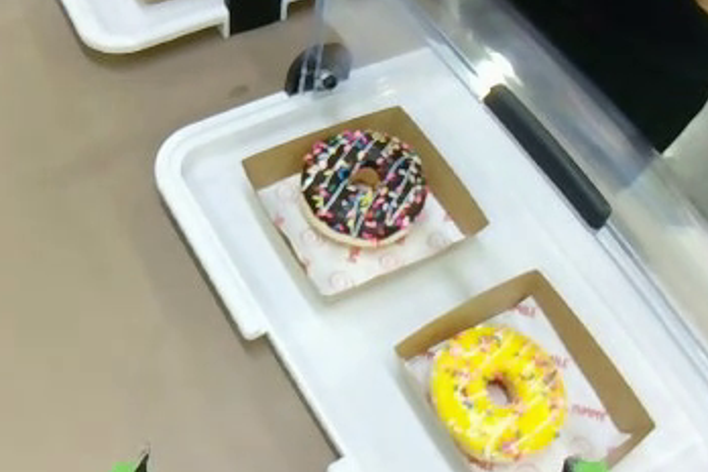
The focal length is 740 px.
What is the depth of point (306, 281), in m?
0.52
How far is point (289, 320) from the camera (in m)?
0.50
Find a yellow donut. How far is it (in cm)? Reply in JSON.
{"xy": [483, 359], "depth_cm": 46.7}
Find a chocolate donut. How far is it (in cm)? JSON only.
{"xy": [361, 182], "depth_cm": 52.9}
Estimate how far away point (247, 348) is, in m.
0.49
